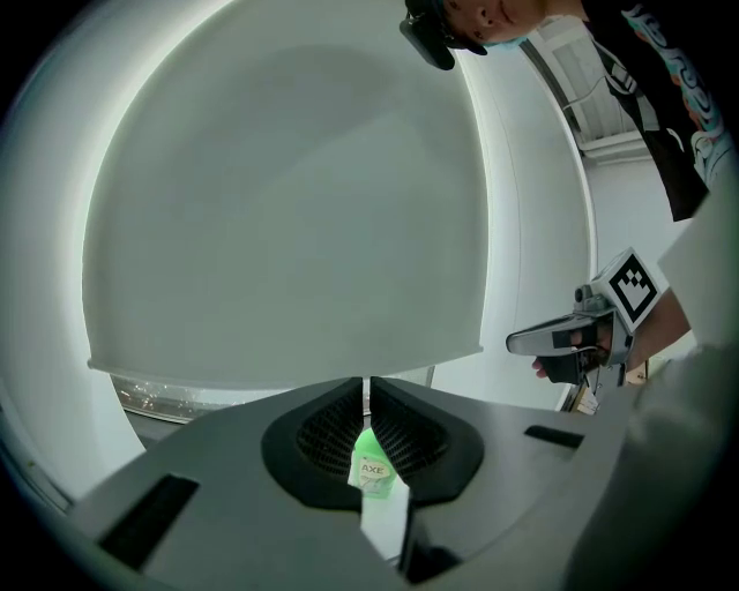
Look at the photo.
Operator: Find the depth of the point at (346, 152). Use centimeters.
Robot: 21.4 cm
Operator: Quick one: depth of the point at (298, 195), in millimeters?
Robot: 200 mm
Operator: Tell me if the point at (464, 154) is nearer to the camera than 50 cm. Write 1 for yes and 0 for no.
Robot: 1
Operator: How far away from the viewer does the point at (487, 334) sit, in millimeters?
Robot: 403 mm
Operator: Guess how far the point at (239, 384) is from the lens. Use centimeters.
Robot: 19.5 cm
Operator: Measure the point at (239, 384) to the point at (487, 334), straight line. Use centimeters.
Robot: 53.7 cm
